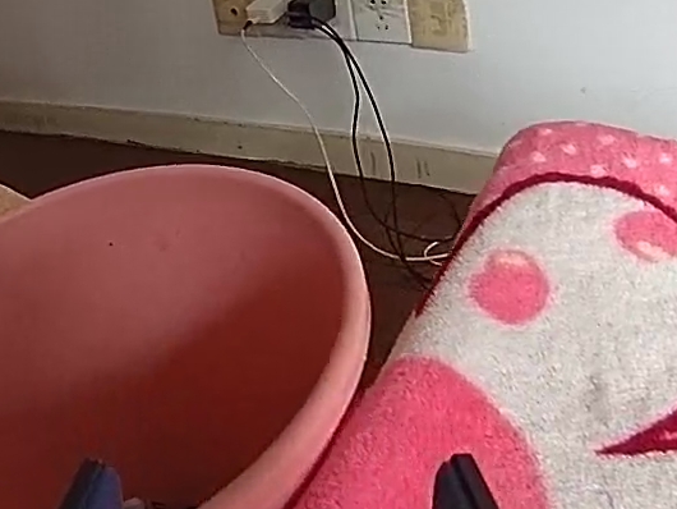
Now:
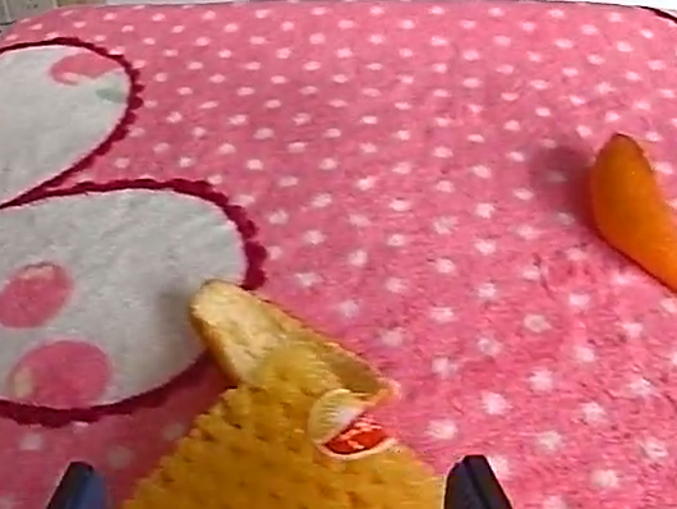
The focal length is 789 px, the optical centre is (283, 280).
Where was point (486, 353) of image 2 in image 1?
out of view
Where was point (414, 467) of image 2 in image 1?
out of view
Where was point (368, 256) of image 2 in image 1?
out of view
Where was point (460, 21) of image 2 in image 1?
out of view
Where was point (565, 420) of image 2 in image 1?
out of view
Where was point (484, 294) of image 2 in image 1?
out of view
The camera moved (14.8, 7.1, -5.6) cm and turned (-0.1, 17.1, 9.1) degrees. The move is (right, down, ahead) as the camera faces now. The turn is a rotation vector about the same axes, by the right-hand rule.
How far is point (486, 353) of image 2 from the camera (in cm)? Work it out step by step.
In image 1: out of view, so can't triangulate
Depth by eye ≈ 21.2 cm
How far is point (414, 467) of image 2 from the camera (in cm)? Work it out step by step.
In image 1: out of view, so can't triangulate
Depth by eye ≈ 15.2 cm
